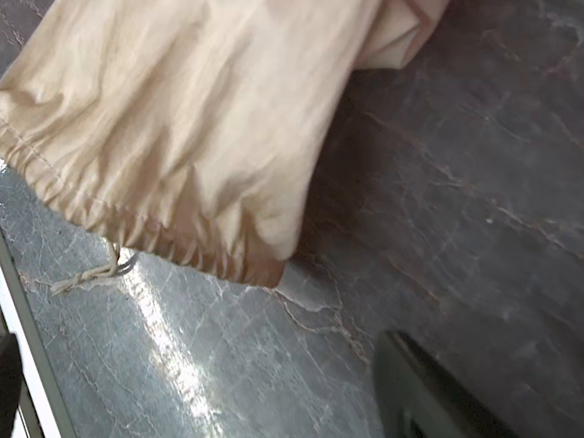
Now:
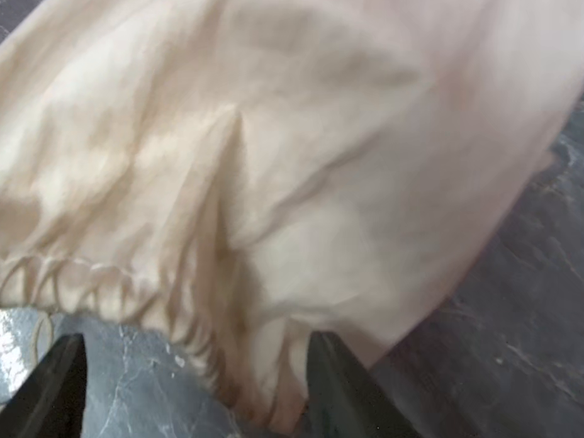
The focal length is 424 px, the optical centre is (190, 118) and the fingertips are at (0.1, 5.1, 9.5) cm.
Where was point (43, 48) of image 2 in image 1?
[75, 9]
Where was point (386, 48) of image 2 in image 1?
out of view
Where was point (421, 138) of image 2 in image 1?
[276, 21]
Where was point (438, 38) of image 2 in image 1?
out of view
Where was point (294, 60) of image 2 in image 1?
out of view
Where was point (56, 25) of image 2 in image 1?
out of view
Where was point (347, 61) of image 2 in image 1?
out of view
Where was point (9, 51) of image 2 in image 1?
[53, 11]
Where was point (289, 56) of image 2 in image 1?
out of view
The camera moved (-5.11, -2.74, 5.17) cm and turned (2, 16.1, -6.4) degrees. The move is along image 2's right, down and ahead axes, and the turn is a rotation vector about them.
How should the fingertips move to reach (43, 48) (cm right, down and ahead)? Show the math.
Match in image 1: (75, 9)
Lens distortion: small
Corrected for the turn = (75, 9) rotated by (-2, -16.1, 6.4) degrees = (-51, -8)
Parallax in x = -51 − 43 = -94 px
Pixels from centre = -51 − 190 = -241 px
Depth = (focal length × move right − pixels from centre × move ahead) / parallax = (424 × (-5.11) − (-241) × 5.17) / (-94) = (-2166.64 − (-1245.97)) / (-94) = -920.67 / (-94) = 9.8 cm
Right of the camera = (x − centre x) × depth / focal length = (43 − 190) × 9.8 / 424 = -3.4 cm
Down from the camera = (y − centre y) × depth / focal length = (48 − 118) × 9.8 / 424 = -1.6 cm
From the fingertips = (right, down, depth) − fingertips = (-3.4, -1.6, 9.8) − (0.1, 5.1, 9.5) = (-3.5, -6.7, 0.3) cm
Between the fingers? no
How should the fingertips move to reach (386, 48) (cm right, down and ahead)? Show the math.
Match in image 1: out of view, so can't triangulate
Estimated depth ≈ 8.1 cm
Right of the camera = (x − centre x) × depth / focal length = (386 − 190) × 8.1 / 424 = 3.7 cm
Down from the camera = (y − centre y) × depth / focal length = (48 − 118) × 8.1 / 424 = -1.3 cm
From the fingertips = (right, down, depth) − fingertips = (3.7, -1.3, 8.1) − (0.1, 5.1, 9.5) = (3.6, -6.4, -1.4) cm
Between the fingers? no
